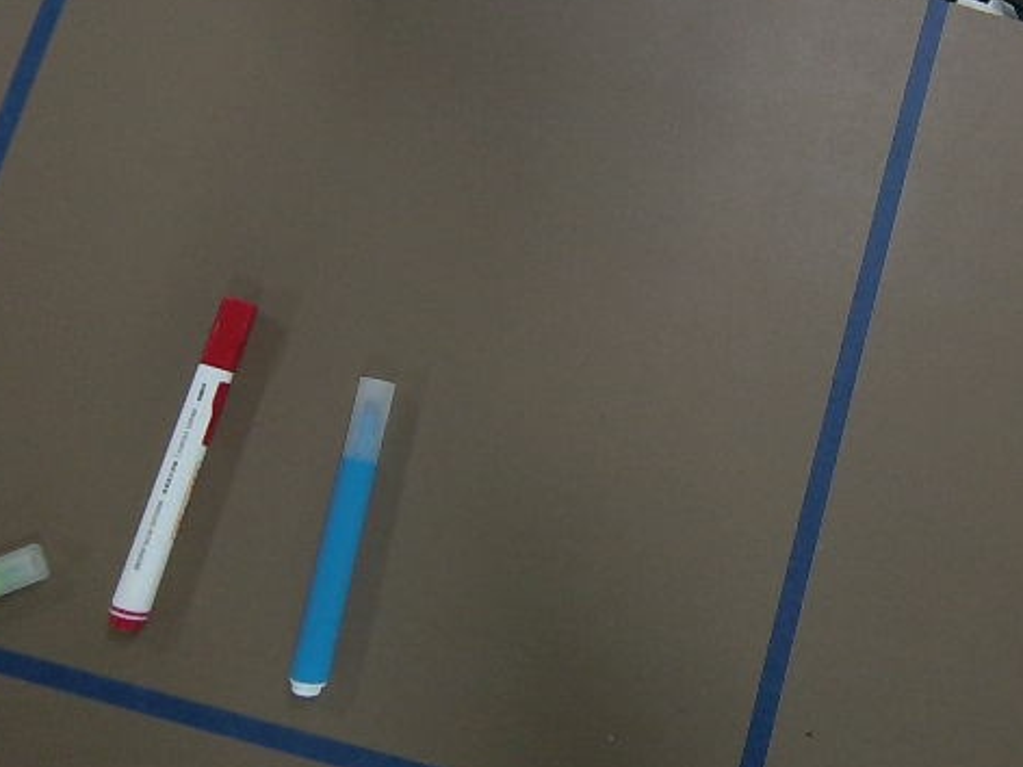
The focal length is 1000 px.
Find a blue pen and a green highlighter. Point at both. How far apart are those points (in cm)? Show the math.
Blue pen: at (313, 664), depth: about 41.3 cm
Green highlighter: at (1, 577), depth: about 41.6 cm
Offset in the image plane: about 13.6 cm
Depth offset = 41.6 - 41.3 = 0.3 cm
Distance = sqrt(offset in the image plane^2 + depth offset^2) = sqrt(13.6^2 + 0.3^2) = 13.6 cm
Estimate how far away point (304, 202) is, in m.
0.456
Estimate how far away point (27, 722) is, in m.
0.414
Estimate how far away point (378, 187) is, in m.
0.459
